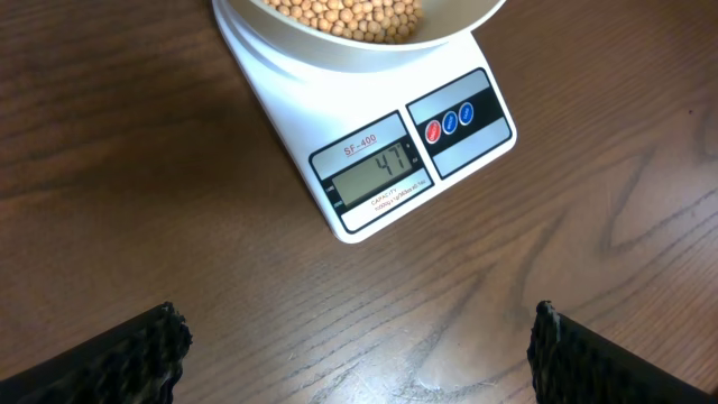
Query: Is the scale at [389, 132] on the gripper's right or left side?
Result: Right.
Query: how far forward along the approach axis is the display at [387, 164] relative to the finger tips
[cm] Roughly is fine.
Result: 15 cm.
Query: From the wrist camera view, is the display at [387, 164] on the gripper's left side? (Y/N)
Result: N.
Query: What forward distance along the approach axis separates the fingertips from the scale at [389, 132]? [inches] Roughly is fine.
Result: 6 in.
